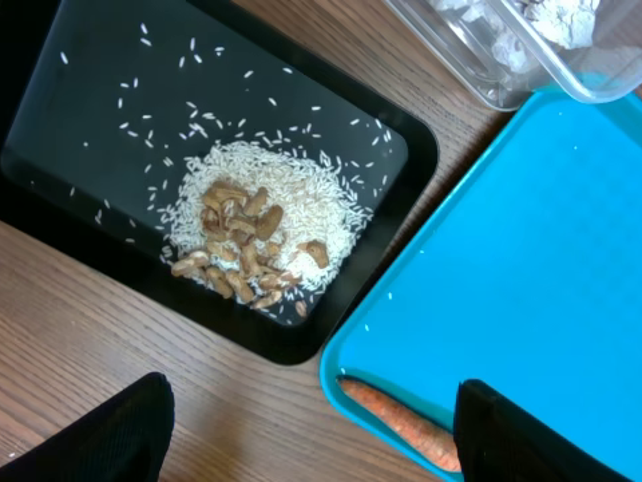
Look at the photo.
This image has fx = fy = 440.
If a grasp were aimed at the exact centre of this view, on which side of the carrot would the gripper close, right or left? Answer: Left.
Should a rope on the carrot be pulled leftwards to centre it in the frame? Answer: Yes.
